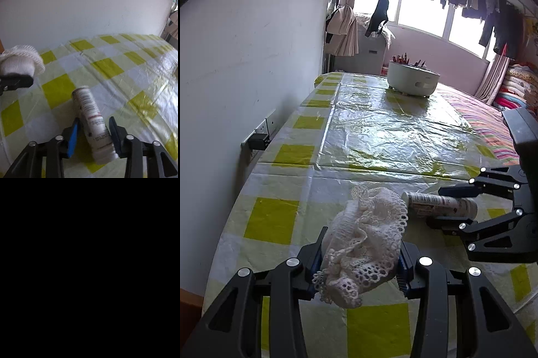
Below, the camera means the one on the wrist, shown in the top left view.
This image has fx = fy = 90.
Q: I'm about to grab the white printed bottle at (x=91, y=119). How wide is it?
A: Just about 2.5 centimeters.
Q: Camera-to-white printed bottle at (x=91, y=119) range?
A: About 9.4 centimeters from the camera.
